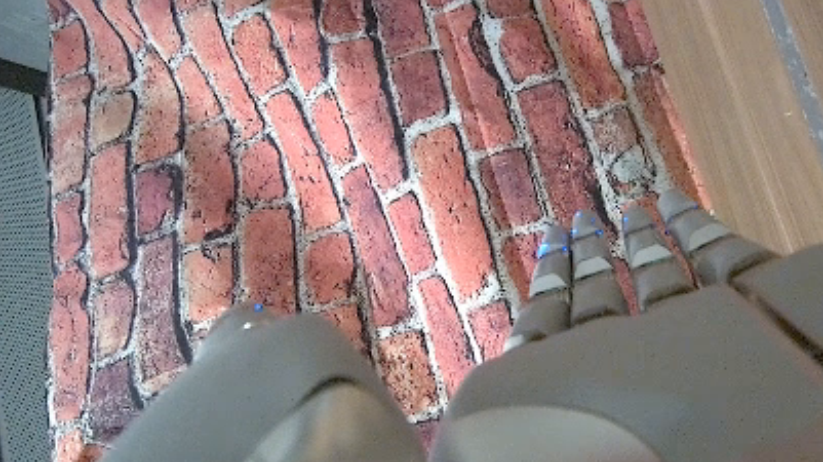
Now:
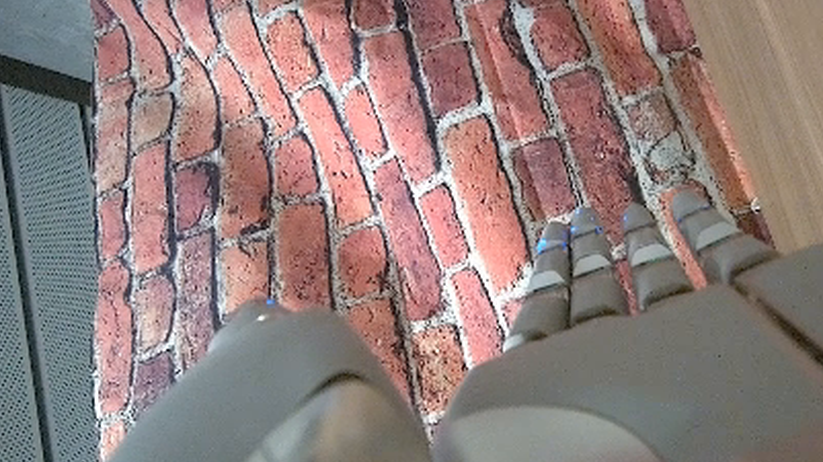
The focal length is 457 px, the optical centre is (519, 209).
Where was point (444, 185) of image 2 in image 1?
[411, 193]
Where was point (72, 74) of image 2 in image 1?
[27, 64]
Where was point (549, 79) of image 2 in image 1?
[516, 90]
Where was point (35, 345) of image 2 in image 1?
out of view
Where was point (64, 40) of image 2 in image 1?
[17, 28]
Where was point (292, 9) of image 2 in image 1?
[259, 11]
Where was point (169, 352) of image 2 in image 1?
[128, 358]
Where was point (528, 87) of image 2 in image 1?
[496, 98]
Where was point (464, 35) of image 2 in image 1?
[434, 44]
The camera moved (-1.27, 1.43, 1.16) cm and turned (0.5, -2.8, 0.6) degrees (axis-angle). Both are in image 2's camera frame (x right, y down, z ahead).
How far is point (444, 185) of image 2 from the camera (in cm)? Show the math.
Match in image 1: (411, 193)
Lens distortion: small
Without the rotation = (411, 193) rotated by (-0.5, 2.8, -0.6) degrees = (434, 198)
Shift in y = 198 - 185 = 13 px
Pixels from centre = 198 - 209 = -11 px
Depth = (focal length * move down - pixels from centre * move ahead) / shift = (457 * 1.43 - (-11) * 1.16) / 13 = (653.51 - (-12.76)) / 13 = 666.27 / 13 = 51.3 cm
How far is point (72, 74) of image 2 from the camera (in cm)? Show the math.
Match in image 1: (27, 64)
Lens distortion: small, but non-square pixels can throw off triangulation
Depth ≈ 135.4 cm
